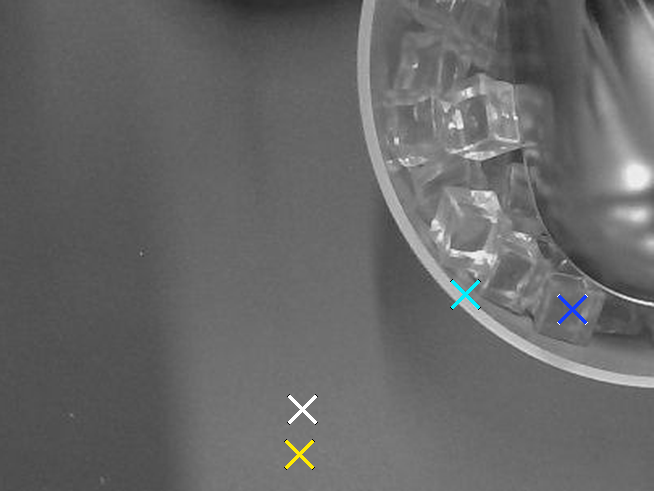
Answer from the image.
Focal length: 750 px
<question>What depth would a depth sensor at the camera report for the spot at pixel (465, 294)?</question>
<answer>9.2in, roughly.</answer>
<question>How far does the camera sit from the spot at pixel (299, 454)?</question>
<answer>Looks like 12.8in.</answer>
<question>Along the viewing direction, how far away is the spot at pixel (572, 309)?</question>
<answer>I'd estimate 10.0in.</answer>
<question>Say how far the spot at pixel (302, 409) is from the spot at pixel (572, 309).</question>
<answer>I get 5.1in.</answer>
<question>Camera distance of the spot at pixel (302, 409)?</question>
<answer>I'd estimate 12.8in.</answer>
